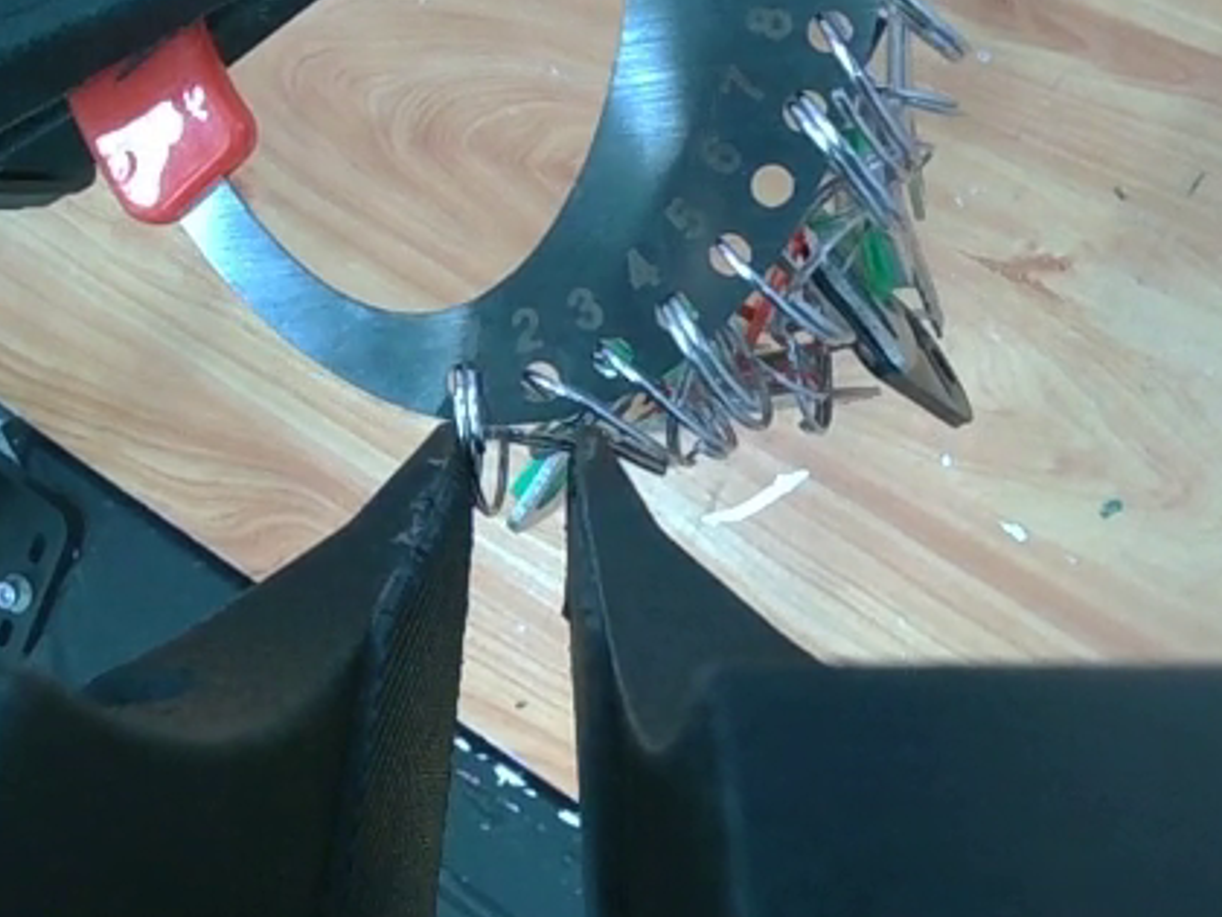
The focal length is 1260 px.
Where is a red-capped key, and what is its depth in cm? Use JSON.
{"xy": [164, 120], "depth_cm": 13.1}
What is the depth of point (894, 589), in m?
0.35
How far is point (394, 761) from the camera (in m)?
0.08
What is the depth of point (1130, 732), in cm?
3.3
